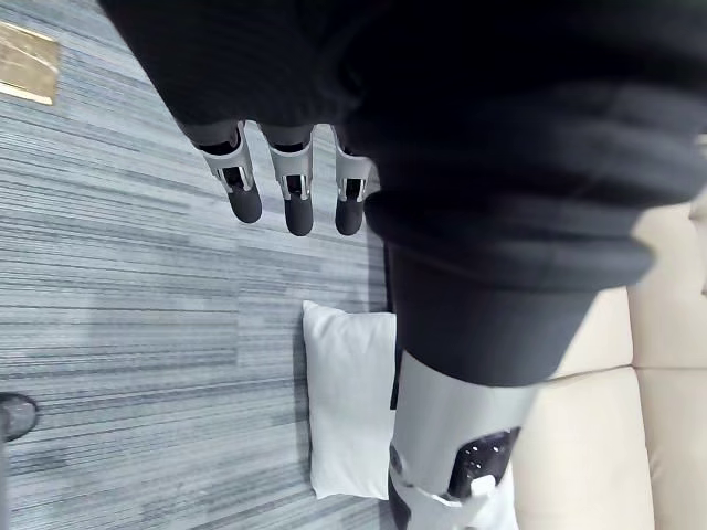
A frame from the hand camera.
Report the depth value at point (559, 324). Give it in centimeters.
6.6 cm
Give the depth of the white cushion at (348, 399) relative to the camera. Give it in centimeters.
65.0 cm
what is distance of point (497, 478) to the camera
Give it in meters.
0.078 m
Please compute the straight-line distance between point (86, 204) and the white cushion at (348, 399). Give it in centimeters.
54.0 cm
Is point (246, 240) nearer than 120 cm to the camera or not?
yes
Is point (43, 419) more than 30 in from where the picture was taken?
no
